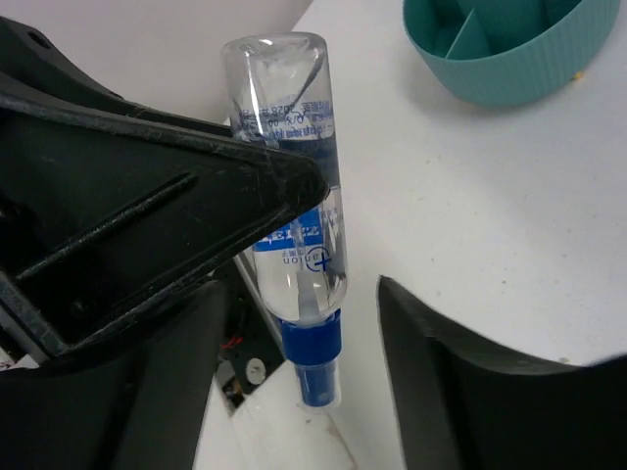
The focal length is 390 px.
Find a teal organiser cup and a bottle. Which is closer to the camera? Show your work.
Teal organiser cup: pixel (488, 46), depth ≈ 31.5 cm
Bottle: pixel (277, 73), depth ≈ 10.9 cm
Depths: 10.9 < 31.5
Answer: bottle
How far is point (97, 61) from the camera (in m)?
0.508
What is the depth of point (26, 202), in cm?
10.1
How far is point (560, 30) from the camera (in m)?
0.251
